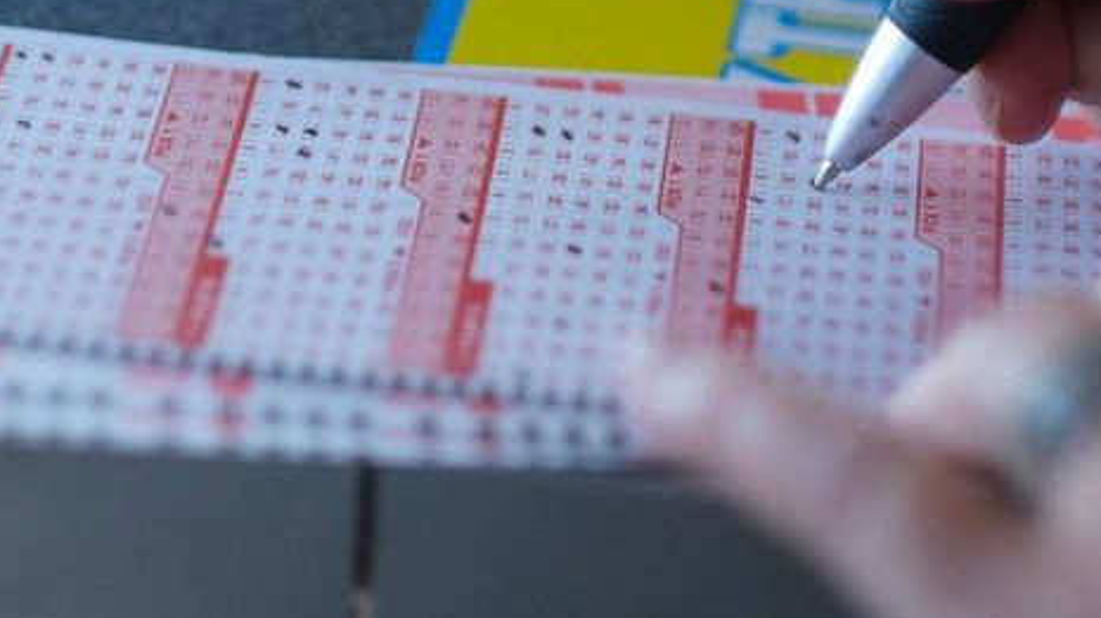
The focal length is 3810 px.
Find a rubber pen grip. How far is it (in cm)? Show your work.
Pixel: (953, 22)
Edge pixels: (886, 15), (1007, 29)
Apparent size = √((1007 − 886)² + (29 − 15)²) = 122 px
Real size ≈ 1.3 cm
Depth = focal length × real size / apparent size = 3810 × 1.3 / 122 = 40.6 cm
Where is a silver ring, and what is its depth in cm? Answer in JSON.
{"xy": [1083, 401], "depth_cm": 34.9}
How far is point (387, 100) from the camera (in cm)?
43.6
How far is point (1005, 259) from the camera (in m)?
0.420
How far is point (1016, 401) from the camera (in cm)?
35.2
